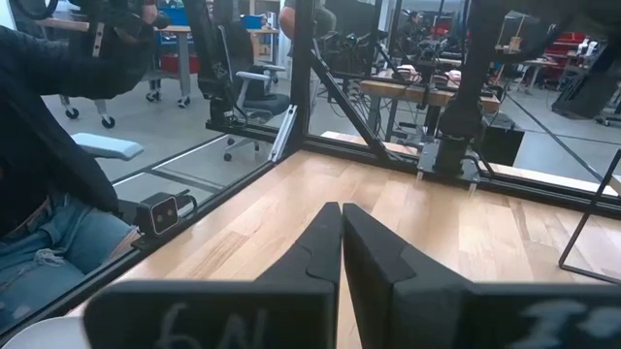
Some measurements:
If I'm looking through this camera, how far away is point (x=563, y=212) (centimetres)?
58.8
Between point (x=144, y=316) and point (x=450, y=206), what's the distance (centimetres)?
61.9
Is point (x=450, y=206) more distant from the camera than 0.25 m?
Yes.
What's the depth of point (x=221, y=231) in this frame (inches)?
18.4
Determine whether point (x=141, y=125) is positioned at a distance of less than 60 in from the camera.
No.
